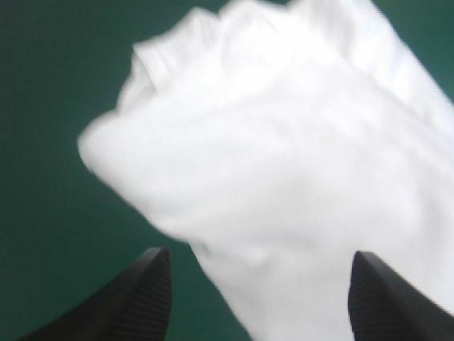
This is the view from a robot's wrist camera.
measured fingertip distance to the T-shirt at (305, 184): 5 in.
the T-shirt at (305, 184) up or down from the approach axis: Down.
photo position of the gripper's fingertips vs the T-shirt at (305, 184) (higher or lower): Lower.
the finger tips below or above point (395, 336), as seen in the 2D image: Above.
